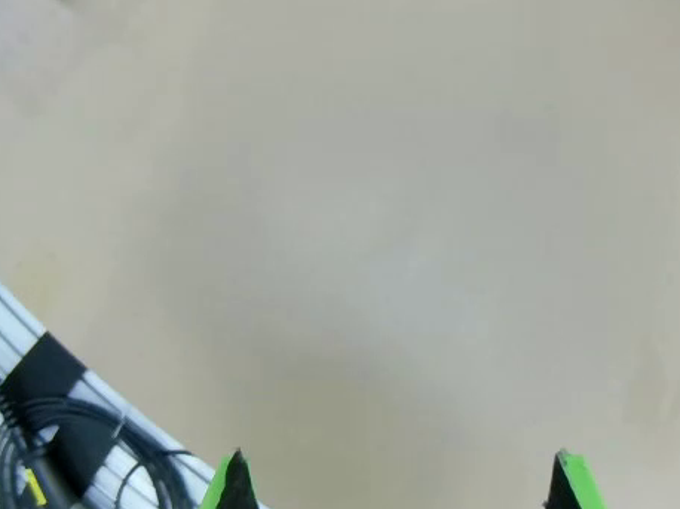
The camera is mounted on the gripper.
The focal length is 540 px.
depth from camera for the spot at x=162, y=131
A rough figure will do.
0.38m.
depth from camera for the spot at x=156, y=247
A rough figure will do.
0.37m.
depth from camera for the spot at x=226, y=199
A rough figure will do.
0.38m.
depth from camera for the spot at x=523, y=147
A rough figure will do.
0.39m.
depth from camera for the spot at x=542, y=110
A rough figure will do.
0.39m.
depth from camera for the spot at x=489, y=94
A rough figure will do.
0.39m.
